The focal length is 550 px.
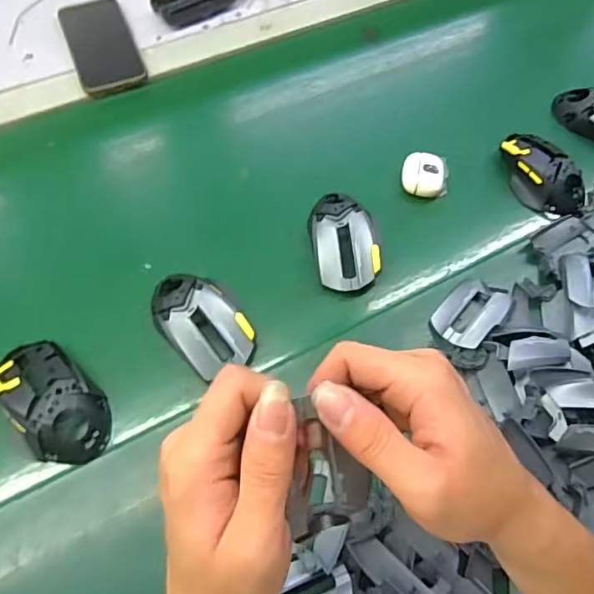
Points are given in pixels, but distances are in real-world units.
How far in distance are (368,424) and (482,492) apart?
0.056m

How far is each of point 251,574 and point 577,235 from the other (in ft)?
1.615

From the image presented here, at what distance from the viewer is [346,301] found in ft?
1.783

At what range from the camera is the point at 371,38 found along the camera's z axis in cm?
69.8

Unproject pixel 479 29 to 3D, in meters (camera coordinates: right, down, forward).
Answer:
(0.256, -0.373, 0.725)

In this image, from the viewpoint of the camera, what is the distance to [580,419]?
45.7 cm

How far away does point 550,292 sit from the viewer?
0.521 m

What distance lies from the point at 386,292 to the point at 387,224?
3.13 inches

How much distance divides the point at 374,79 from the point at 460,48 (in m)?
0.137

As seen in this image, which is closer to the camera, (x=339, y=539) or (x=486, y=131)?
(x=339, y=539)

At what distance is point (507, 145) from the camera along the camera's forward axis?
1.934 feet

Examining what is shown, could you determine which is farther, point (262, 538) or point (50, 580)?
point (50, 580)

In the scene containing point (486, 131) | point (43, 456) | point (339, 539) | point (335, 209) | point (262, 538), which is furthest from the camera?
point (486, 131)

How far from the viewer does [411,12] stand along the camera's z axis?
0.718 metres

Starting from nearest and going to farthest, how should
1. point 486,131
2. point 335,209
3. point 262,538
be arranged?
point 262,538 → point 335,209 → point 486,131

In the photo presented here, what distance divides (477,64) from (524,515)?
63.8 cm

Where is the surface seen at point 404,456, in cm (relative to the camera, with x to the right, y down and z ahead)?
(4.6, 6.6, 23.2)

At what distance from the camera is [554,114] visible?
25.52 inches

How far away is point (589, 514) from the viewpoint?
435 millimetres

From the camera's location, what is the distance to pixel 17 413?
1.557 feet

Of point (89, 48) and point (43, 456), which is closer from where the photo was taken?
point (43, 456)

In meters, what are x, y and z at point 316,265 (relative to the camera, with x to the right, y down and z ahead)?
(0.022, -0.033, 0.551)

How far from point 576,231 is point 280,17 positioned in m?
0.462
